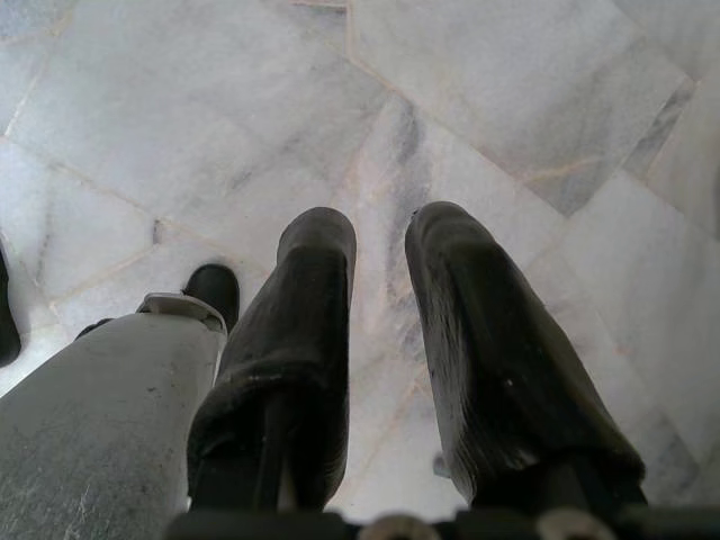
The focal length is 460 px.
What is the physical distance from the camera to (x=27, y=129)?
1.782 feet

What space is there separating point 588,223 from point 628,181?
0.10m

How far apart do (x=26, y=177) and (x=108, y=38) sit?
19.4 cm

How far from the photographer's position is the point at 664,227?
79.5 centimetres

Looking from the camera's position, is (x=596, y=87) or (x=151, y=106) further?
(x=596, y=87)

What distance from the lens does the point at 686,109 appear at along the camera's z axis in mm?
772

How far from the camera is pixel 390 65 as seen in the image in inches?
24.85

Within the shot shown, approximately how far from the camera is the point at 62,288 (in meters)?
0.57

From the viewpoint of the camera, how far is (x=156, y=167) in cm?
57.9

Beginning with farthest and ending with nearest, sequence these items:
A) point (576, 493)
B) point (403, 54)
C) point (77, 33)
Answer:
point (403, 54) > point (77, 33) > point (576, 493)

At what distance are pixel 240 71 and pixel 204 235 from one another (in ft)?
0.71

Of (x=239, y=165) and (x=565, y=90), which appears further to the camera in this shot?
(x=565, y=90)

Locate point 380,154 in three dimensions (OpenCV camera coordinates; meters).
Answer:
(0.029, -0.153, 0.642)

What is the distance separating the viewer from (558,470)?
74 mm

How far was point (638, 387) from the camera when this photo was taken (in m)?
0.84

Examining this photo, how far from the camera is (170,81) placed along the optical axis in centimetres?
57.1

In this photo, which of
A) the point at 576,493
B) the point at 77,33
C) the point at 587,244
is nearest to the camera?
the point at 576,493

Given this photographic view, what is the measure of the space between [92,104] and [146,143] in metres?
0.07

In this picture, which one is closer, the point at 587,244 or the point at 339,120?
the point at 339,120

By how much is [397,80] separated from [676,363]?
0.73 m

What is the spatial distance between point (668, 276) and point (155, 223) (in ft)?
2.79

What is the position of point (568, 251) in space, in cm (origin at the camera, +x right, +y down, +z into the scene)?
(33.9, -2.0, 74.1)

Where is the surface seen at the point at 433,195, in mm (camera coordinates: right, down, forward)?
(107, -100, 668)
